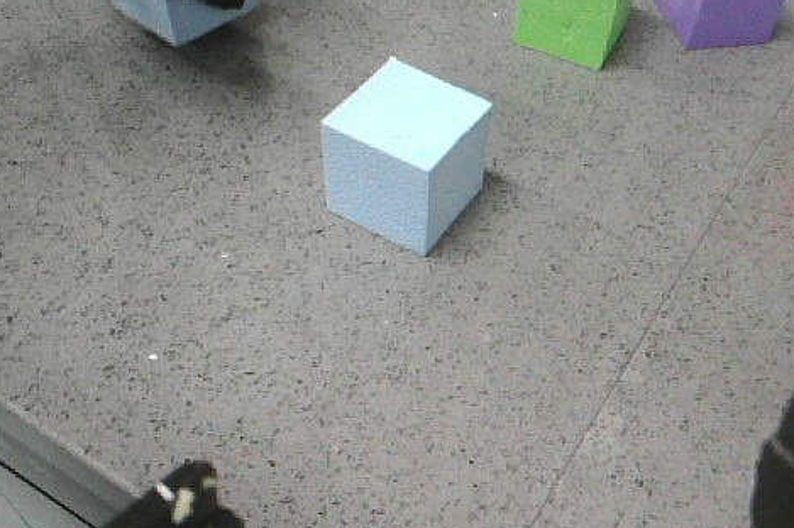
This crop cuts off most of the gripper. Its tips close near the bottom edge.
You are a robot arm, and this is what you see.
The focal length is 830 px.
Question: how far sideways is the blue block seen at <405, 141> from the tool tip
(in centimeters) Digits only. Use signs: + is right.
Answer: -4

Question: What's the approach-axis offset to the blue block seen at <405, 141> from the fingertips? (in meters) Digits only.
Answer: 0.28

